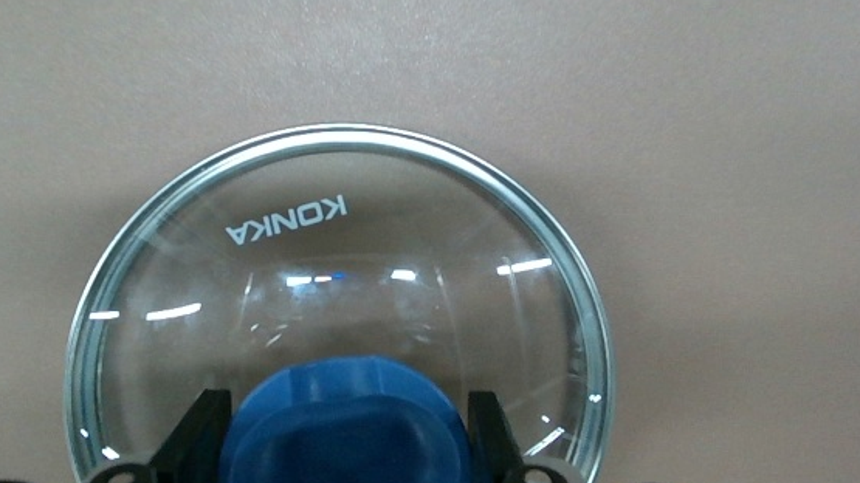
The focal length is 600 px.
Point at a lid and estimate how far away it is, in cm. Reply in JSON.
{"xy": [321, 242], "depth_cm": 19.3}
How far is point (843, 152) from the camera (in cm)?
20.5
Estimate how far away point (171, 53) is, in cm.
18.9
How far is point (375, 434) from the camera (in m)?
0.142
